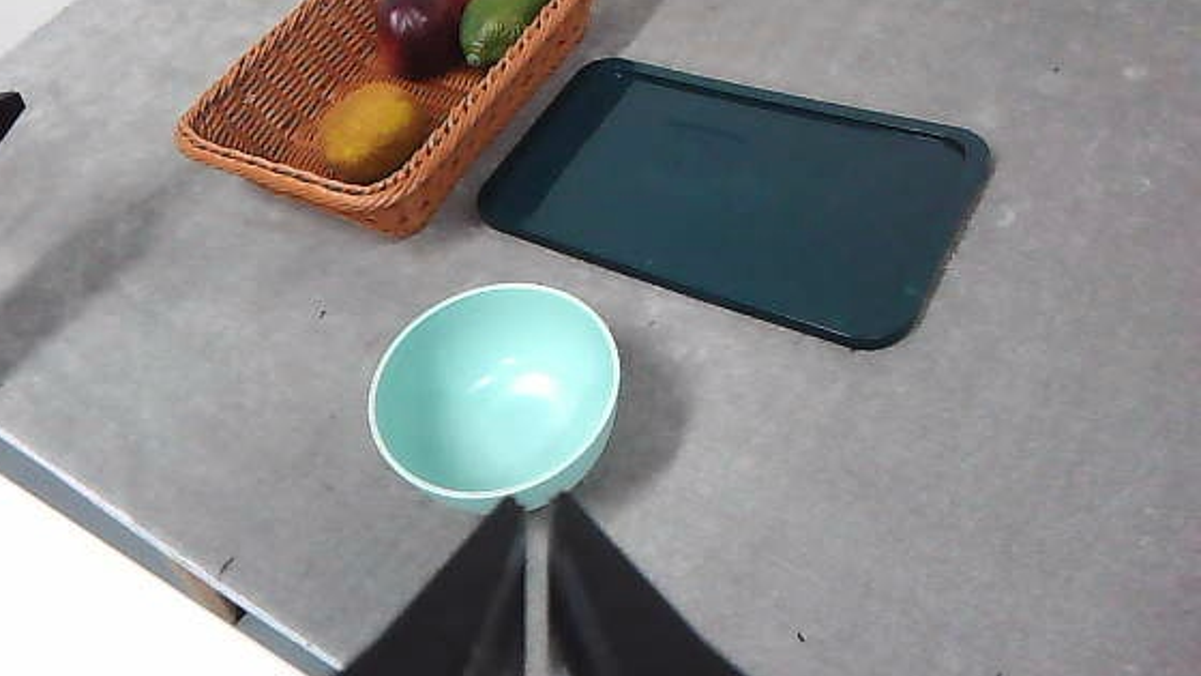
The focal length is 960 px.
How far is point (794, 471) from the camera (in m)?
0.450
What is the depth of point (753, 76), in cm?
63.3
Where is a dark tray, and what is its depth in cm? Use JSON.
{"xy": [803, 213], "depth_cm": 54.5}
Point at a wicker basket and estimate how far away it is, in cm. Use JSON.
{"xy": [249, 125], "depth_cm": 65.9}
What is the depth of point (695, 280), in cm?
53.1
